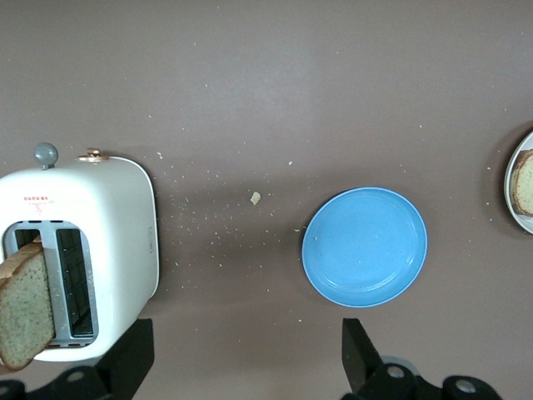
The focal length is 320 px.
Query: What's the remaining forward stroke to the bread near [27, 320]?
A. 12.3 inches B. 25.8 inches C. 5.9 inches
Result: C
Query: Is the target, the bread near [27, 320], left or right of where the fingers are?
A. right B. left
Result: B
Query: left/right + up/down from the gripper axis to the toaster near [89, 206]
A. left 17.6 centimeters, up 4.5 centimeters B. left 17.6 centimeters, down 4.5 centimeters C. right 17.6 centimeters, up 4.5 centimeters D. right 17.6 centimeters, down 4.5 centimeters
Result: A
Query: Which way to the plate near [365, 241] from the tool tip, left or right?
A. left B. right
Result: B
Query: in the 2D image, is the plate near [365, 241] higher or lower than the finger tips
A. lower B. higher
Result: B
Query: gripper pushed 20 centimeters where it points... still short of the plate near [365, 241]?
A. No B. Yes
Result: B
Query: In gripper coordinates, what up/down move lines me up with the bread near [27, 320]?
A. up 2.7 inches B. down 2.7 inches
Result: B
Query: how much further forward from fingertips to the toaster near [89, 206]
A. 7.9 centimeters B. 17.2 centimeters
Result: B
